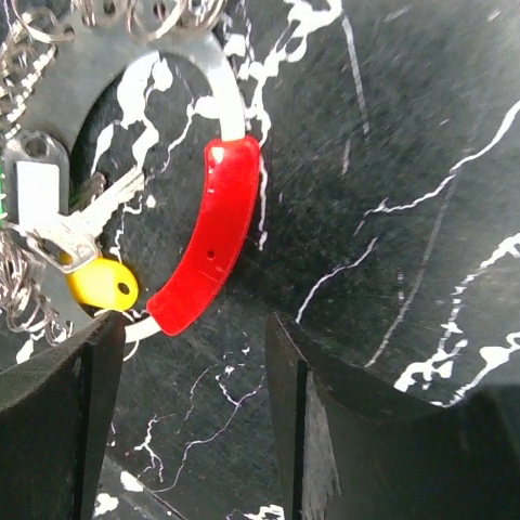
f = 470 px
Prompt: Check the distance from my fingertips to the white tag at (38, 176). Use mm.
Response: 83

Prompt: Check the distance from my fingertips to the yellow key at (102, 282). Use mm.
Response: 58

